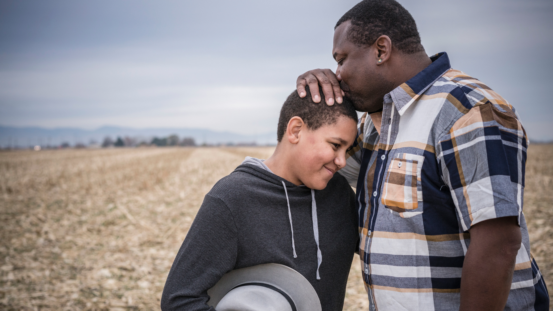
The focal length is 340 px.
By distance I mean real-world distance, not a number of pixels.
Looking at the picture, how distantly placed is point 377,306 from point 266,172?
828mm

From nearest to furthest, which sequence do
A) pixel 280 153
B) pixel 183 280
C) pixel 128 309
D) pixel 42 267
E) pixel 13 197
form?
pixel 183 280 → pixel 280 153 → pixel 128 309 → pixel 42 267 → pixel 13 197

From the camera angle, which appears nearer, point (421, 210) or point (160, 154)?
point (421, 210)

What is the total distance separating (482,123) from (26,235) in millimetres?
8499

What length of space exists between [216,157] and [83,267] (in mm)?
29405

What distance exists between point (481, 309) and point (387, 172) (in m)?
0.60

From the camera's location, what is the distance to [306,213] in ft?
5.90

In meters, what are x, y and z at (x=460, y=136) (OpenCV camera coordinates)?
(0.65, -0.07, 1.19)

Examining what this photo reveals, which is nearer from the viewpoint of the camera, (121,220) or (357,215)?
(357,215)

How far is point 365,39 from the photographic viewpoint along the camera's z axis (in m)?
1.54

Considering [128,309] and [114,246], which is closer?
[128,309]

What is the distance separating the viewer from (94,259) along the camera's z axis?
18.8 ft

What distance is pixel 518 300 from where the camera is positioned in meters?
1.36

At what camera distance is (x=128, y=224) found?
7.73 metres

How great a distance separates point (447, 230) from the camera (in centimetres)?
130

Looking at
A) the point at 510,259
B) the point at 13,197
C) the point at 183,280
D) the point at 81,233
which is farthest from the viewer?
the point at 13,197

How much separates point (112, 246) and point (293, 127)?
588 cm

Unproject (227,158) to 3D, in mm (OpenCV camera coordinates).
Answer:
(-4521, 252, 30844)

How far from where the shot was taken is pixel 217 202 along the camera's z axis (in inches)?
62.2

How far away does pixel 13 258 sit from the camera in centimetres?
582

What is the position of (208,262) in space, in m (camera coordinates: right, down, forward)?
(-0.31, 0.48, 1.51)

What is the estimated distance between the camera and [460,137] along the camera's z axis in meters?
1.19

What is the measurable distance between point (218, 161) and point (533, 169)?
19242 mm
